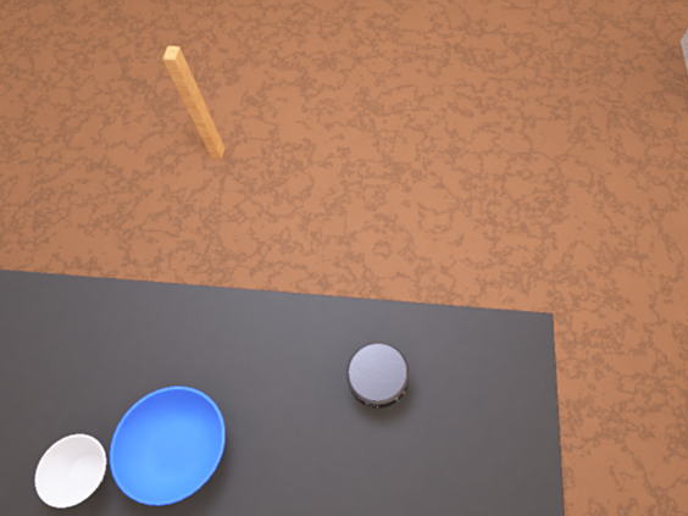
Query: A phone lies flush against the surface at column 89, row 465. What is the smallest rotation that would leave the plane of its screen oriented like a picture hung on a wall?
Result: 90 deg.
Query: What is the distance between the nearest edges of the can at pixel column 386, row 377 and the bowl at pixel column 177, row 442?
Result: 16.5cm.
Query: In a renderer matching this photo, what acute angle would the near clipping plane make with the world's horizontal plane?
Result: 28 deg.
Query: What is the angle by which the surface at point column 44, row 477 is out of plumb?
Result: 24 deg.
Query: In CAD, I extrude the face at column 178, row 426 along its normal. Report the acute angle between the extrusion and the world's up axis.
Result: 0 deg.
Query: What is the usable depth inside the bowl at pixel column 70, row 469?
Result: 3.6cm.
